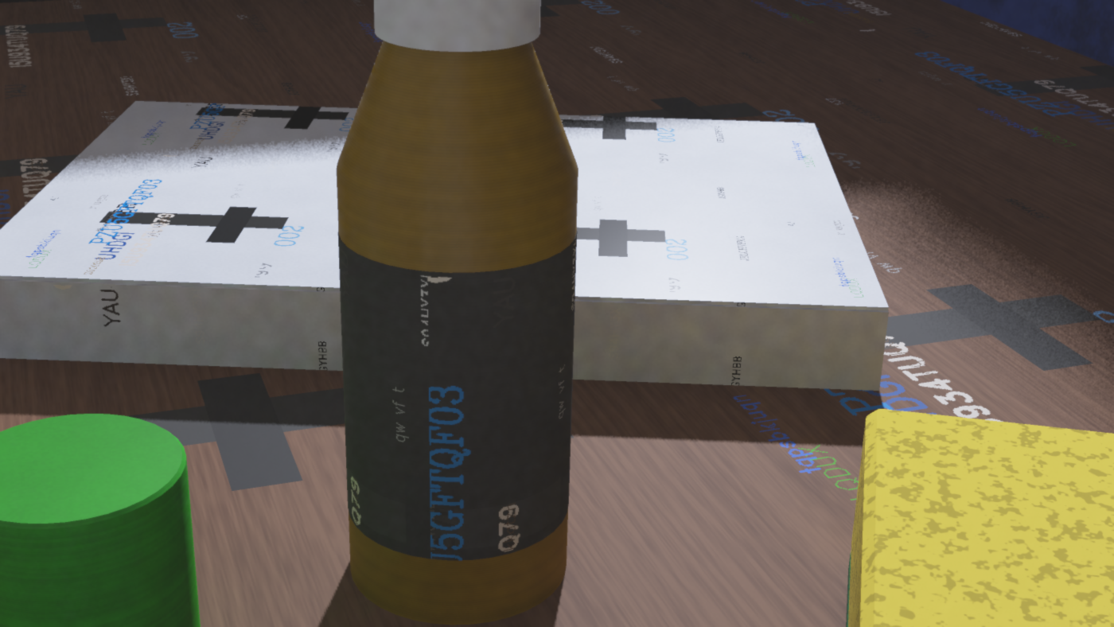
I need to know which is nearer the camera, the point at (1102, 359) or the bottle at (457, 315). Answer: The bottle at (457, 315).
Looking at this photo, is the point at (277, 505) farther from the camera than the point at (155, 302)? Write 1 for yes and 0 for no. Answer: 0
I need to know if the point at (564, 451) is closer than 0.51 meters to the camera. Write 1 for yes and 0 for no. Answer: 1
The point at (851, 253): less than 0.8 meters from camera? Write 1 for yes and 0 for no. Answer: 1
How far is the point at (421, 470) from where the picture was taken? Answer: 0.292 meters.
